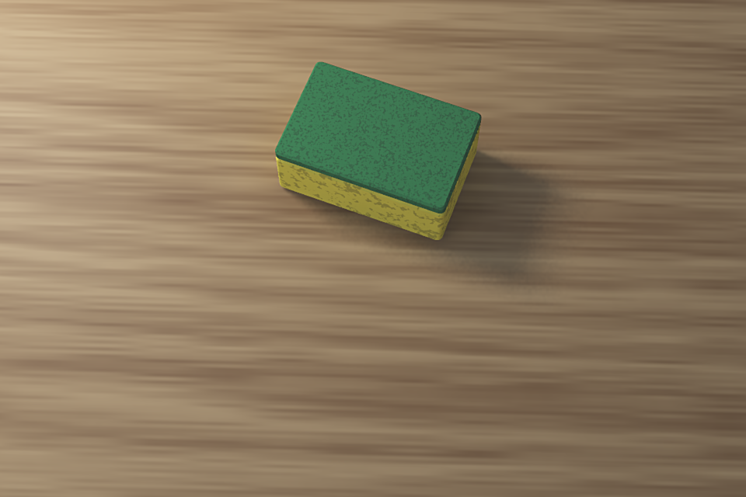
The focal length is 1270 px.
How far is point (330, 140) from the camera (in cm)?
61.7
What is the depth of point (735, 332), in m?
0.61
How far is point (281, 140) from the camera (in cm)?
61.7
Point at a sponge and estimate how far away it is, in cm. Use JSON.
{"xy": [378, 150], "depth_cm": 61.4}
